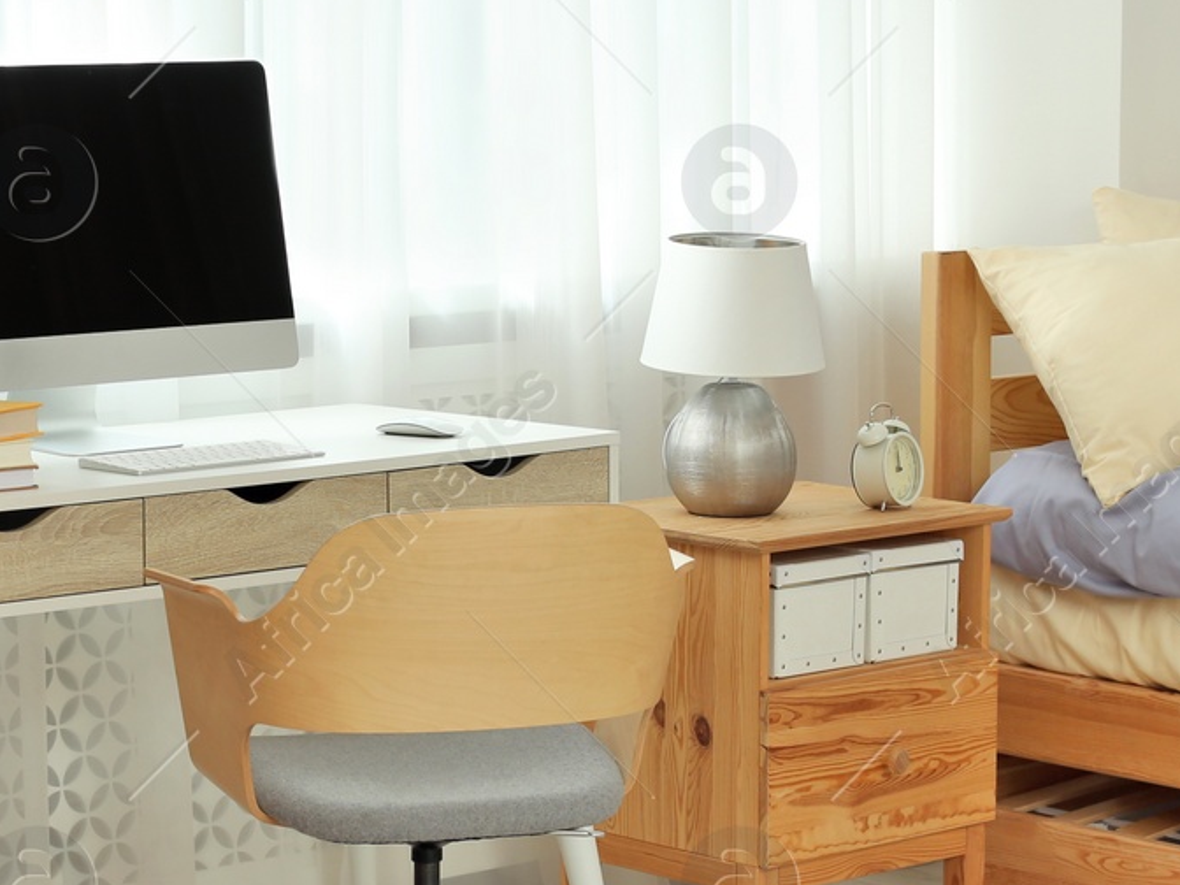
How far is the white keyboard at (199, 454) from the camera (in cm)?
298.6
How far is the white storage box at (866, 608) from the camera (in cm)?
345.4
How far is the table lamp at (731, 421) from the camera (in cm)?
346.5
